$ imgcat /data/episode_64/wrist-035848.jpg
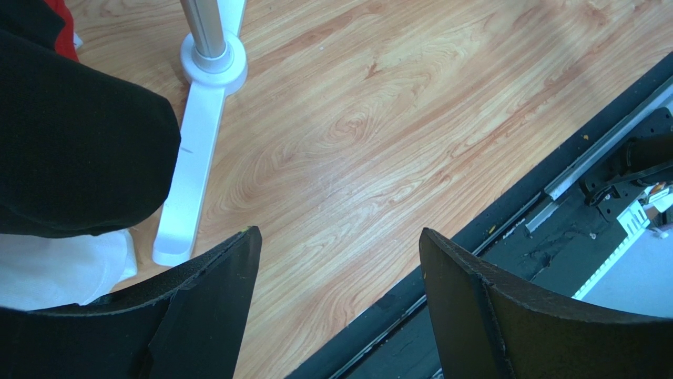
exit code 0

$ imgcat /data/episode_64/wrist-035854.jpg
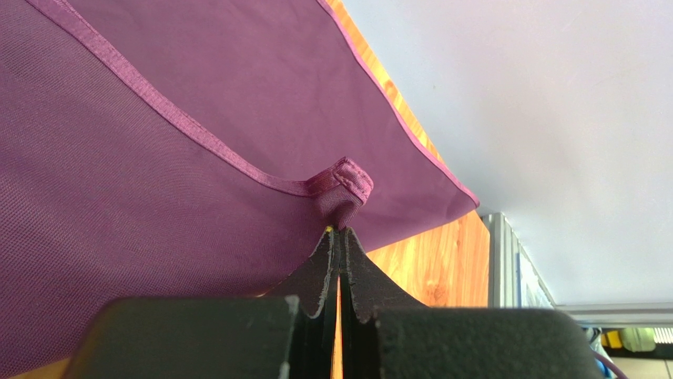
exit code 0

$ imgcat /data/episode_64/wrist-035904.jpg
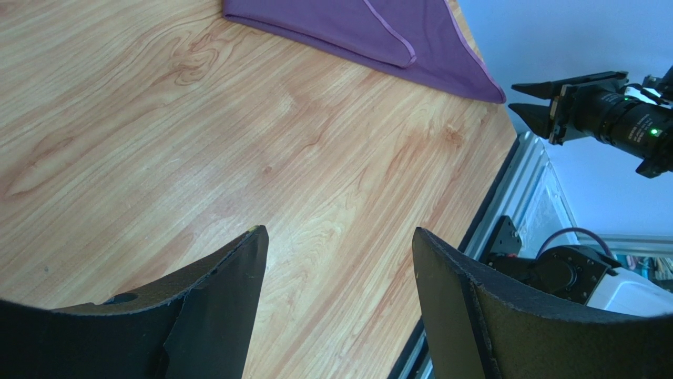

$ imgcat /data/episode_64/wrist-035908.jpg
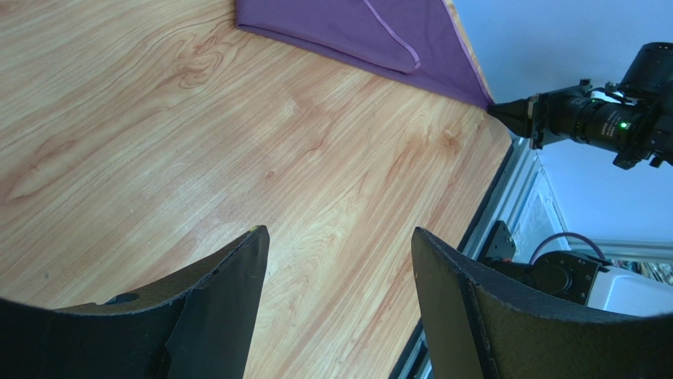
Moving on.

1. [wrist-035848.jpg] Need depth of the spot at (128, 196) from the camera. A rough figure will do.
143 mm.
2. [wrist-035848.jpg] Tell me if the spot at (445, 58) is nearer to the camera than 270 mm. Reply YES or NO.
NO.
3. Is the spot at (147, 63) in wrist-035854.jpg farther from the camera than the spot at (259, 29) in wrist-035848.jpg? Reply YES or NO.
NO.
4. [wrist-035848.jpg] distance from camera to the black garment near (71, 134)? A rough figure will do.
108 mm.
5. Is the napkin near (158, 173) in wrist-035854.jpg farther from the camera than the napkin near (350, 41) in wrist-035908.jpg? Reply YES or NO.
NO.
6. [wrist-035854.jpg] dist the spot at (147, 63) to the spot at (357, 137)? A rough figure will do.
154 mm.
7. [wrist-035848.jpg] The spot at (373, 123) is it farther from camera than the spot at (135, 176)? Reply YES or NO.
YES.
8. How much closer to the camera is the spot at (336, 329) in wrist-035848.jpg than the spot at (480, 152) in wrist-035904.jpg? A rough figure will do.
180 mm.
